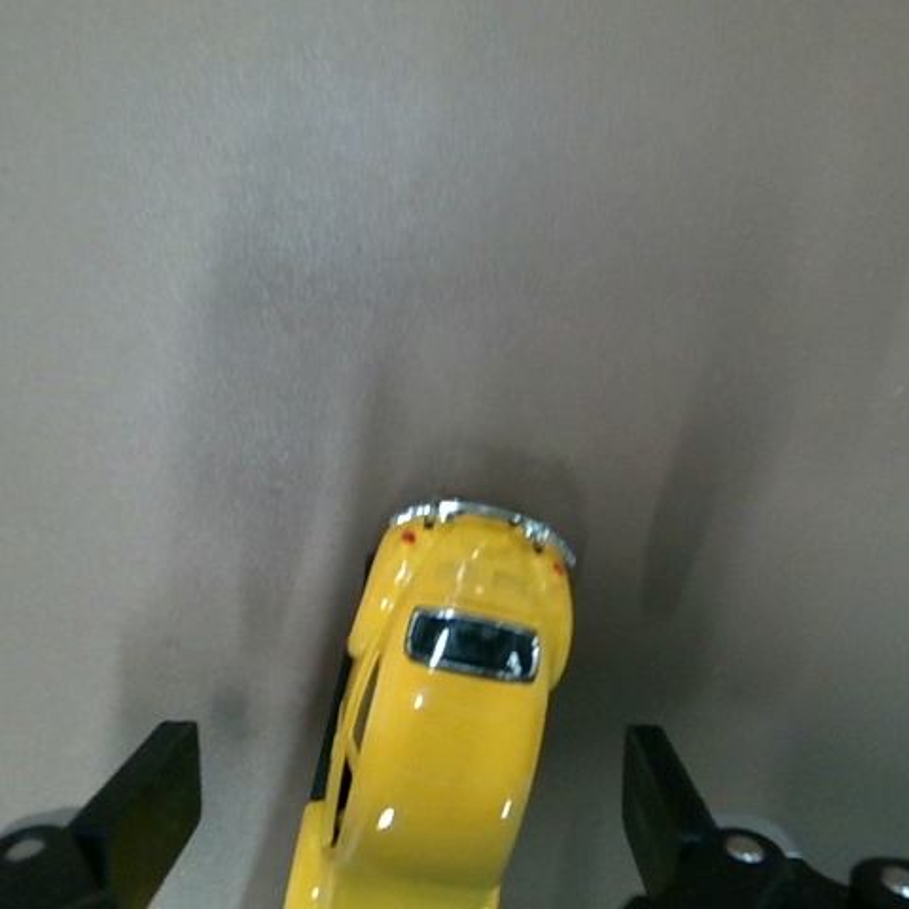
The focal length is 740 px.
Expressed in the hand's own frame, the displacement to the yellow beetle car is 11 millimeters right, 33 millimeters up and 30 millimeters back.
